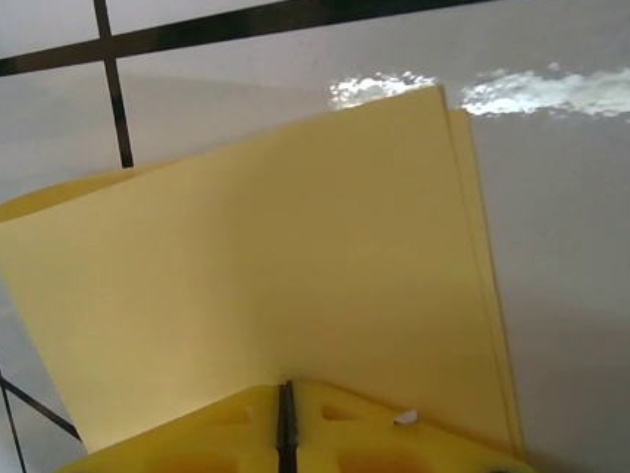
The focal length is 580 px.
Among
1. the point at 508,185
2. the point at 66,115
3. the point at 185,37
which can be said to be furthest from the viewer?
the point at 66,115

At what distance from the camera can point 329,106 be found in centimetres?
7.4

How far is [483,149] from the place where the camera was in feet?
0.208

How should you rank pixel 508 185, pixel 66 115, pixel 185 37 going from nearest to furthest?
pixel 508 185 → pixel 185 37 → pixel 66 115

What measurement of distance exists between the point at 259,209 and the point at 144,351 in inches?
1.64

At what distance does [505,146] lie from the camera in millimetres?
62

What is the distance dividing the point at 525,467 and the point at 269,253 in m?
0.042

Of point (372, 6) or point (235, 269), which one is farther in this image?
point (235, 269)

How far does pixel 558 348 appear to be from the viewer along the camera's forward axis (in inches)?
2.58

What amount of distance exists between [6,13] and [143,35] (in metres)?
0.050

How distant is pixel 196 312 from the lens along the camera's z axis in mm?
98

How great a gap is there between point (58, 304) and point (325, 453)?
0.219 feet

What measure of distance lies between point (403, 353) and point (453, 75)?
0.119 ft

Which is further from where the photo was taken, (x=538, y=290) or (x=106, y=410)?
(x=106, y=410)

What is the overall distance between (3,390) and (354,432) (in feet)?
0.536

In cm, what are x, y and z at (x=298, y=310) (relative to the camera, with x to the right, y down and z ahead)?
(-0.3, 1.1, 8.7)

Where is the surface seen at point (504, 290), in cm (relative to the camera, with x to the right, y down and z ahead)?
(2.1, 0.6, 6.7)

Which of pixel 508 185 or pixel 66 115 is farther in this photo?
pixel 66 115

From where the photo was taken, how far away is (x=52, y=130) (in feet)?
0.399

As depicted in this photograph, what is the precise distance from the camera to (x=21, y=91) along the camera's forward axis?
0.411 ft

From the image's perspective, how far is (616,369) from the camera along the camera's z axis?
62 mm

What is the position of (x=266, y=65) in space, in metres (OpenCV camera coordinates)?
(-0.007, -0.024, 0.079)

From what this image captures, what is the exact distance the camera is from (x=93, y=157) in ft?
0.374
